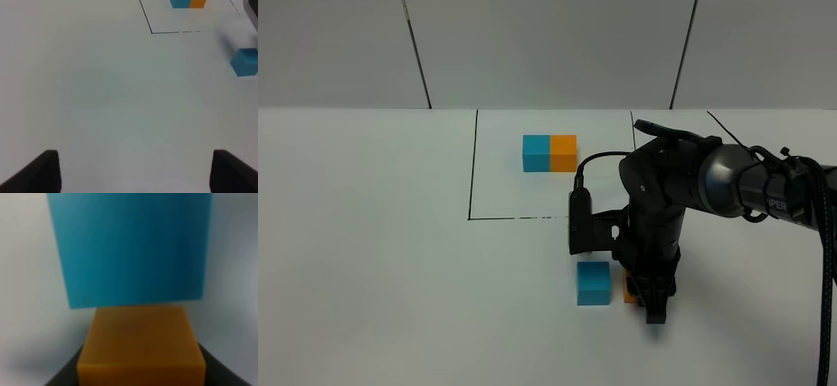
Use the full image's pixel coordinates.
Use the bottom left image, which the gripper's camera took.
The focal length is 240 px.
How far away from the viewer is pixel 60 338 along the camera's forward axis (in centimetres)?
14.8

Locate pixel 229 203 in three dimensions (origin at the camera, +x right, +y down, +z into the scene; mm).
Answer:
(47, -41, 118)

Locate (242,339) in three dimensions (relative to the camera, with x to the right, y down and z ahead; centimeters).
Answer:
(7.0, 3.1, 15.3)

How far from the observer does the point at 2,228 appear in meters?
0.119

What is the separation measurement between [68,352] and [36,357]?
1.9 centimetres

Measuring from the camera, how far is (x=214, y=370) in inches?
4.24

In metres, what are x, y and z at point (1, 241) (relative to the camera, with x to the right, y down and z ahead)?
(-0.063, -0.024, 0.121)

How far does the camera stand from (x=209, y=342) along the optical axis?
15.3cm

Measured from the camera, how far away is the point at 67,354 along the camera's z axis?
153 millimetres

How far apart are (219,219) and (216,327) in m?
0.064

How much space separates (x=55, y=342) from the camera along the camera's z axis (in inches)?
5.85

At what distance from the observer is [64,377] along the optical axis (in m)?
0.107

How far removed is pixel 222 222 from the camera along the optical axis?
0.121 meters

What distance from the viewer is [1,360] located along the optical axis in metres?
0.151
